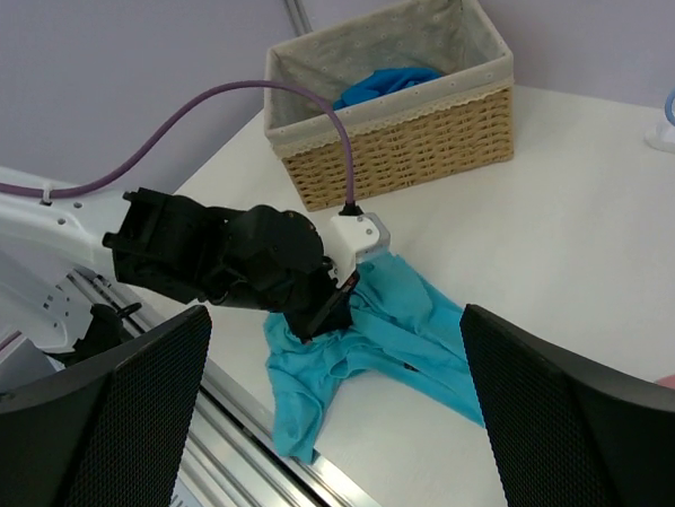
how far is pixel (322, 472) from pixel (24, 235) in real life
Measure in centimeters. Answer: About 39.0 cm.
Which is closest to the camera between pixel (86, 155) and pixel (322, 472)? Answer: Pixel (322, 472) is nearer.
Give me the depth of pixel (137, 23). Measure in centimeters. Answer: Around 76.8 cm.
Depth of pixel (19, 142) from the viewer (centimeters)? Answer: The depth is 70.7 cm.
